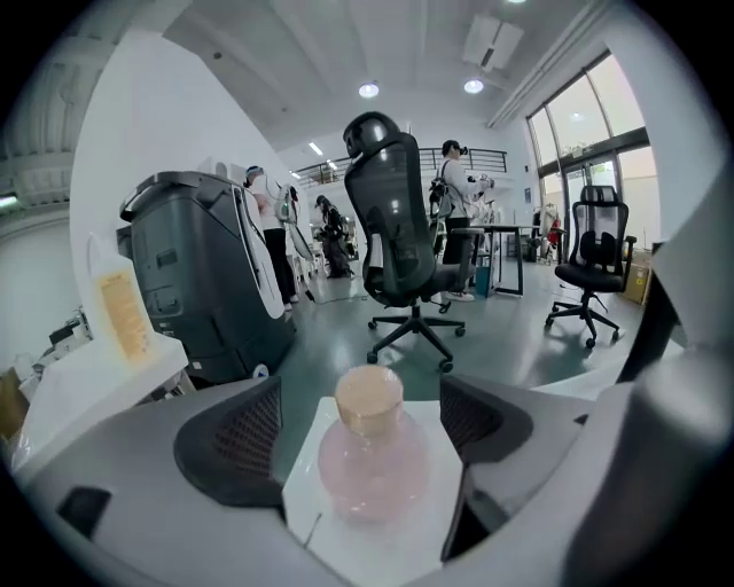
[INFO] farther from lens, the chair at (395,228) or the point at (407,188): The chair at (395,228)
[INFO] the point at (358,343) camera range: 44.4 in
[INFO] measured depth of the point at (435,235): 60.7 in
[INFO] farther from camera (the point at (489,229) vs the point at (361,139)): The point at (489,229)
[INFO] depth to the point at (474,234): 27.7 in
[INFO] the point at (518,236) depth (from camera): 54.8 in
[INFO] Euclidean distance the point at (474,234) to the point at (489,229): 45.7 in
